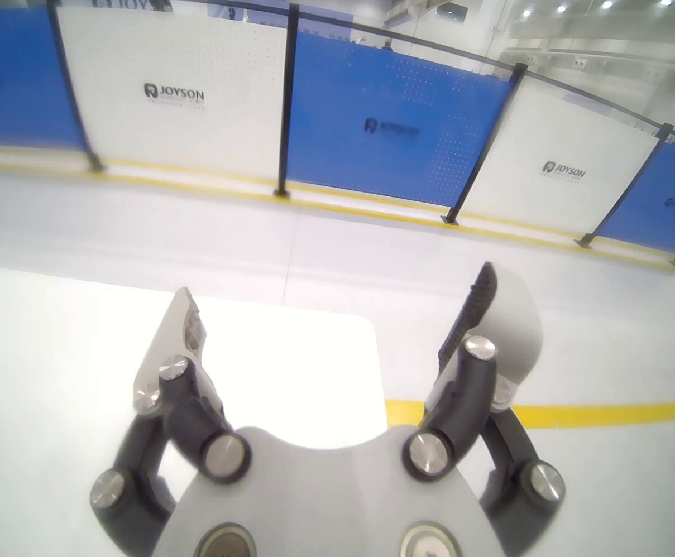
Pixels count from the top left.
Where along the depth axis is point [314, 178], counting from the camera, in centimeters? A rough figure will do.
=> Maybe 208 centimeters.
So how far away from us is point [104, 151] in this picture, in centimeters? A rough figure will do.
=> I'd say 192 centimeters.
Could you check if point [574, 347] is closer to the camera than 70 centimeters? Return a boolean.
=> False
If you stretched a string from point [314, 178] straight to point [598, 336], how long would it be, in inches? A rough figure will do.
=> That's roughly 84 inches.
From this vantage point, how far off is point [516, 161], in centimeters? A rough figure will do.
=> About 198 centimeters from the camera.
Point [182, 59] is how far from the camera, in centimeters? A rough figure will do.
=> It's 155 centimeters away.
